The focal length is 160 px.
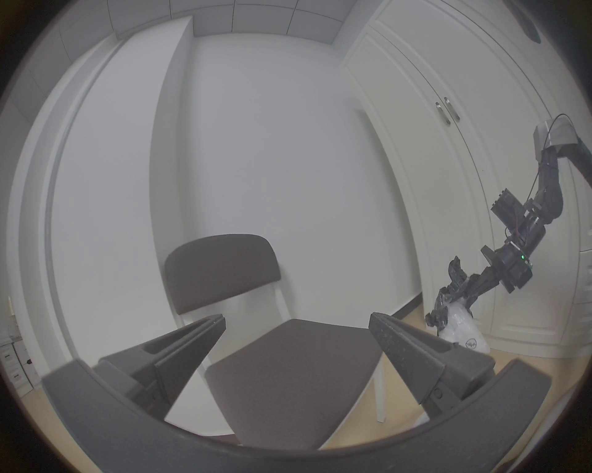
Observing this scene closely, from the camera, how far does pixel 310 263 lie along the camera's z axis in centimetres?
77.4

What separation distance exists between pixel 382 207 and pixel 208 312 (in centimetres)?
112.1

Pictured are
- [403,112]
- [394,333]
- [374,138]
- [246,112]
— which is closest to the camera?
[394,333]

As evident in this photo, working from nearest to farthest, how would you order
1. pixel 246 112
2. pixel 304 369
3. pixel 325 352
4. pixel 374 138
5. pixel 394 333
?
1. pixel 394 333
2. pixel 304 369
3. pixel 325 352
4. pixel 246 112
5. pixel 374 138

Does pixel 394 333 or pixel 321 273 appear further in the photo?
pixel 321 273

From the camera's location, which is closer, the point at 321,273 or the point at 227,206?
the point at 227,206

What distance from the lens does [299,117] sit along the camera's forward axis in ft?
2.801

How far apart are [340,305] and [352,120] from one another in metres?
1.258

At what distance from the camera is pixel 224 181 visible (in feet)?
2.282

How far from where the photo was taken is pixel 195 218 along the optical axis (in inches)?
25.34

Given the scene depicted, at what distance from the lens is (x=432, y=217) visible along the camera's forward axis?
1.962 ft

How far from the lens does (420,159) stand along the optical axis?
0.570 m

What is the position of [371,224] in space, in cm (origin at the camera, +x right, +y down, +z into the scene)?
(45.3, -7.6, 90.6)

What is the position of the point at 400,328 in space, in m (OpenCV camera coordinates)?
(0.052, 0.045, 0.063)

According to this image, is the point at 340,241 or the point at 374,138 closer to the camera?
the point at 340,241

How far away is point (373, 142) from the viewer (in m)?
1.009

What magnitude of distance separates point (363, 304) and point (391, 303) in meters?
0.242

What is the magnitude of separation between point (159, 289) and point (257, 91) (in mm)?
1184

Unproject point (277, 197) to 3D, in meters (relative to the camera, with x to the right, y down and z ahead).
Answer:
(-0.089, -0.190, 0.761)

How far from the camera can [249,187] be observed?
727mm

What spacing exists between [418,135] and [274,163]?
71.5 centimetres

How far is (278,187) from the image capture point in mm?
768

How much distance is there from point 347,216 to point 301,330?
63.8 cm
